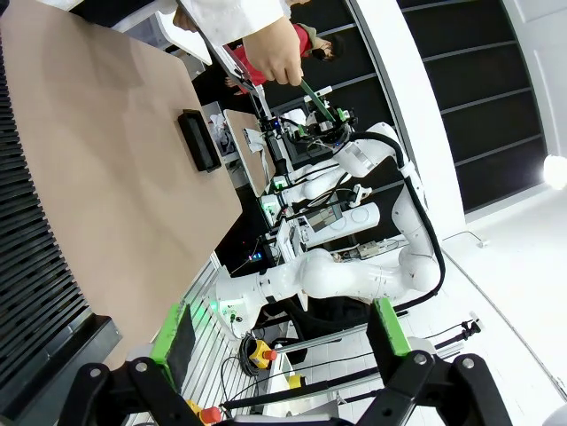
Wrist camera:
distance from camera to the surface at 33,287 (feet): 0.8
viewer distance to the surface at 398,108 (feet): 14.0
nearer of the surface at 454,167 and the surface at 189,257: surface at 189,257
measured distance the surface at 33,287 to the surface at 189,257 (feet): 1.3
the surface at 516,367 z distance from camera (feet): 6.7
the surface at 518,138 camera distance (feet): 14.1
